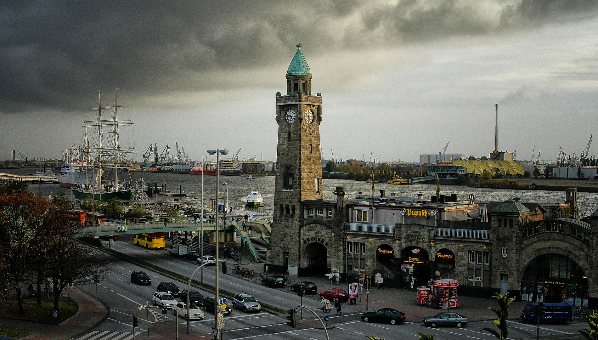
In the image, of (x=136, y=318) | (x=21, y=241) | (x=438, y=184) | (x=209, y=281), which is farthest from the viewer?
(x=438, y=184)

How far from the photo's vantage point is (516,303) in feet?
167

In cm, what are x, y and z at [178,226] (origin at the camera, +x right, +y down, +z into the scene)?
(-1663, 783, 7719)

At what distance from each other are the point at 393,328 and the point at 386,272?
54.5 ft

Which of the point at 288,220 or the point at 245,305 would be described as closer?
the point at 245,305

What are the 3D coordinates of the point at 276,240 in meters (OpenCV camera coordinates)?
(-2.67, 8.53, 67.38)

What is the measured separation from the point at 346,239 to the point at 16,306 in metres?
32.6

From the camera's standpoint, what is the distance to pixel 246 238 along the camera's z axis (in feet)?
254

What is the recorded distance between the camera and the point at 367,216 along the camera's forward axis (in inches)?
2440

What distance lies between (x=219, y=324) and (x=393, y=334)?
13.1 meters

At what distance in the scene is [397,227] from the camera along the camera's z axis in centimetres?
5809

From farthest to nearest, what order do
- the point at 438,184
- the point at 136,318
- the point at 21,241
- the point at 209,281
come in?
the point at 438,184 > the point at 209,281 > the point at 21,241 > the point at 136,318

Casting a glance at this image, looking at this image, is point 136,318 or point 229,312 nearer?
point 136,318

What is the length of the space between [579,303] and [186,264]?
44.2 meters

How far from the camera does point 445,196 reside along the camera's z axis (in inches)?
2709

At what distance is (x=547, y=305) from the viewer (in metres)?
43.8

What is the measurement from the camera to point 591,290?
47.9m

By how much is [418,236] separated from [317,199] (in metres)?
14.8

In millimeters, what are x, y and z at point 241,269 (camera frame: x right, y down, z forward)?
(-6699, 11592, 65000)

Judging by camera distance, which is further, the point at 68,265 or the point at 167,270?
the point at 167,270

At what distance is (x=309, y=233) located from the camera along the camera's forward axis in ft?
213

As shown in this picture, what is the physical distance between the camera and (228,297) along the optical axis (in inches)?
2083

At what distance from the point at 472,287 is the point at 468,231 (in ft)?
17.5
